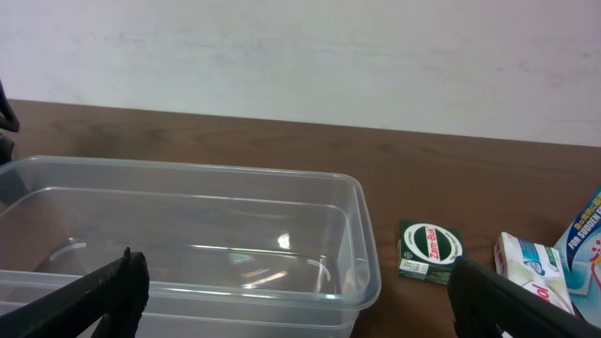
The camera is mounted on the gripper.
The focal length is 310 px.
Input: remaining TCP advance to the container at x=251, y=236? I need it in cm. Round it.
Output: 18
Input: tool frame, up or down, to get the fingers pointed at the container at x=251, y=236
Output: down
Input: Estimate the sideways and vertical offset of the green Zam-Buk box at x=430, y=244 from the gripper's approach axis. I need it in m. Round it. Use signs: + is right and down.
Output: 0.13, 0.12
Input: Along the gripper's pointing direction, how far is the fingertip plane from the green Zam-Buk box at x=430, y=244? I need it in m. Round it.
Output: 0.17
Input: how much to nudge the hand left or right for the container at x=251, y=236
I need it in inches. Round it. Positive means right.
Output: -2
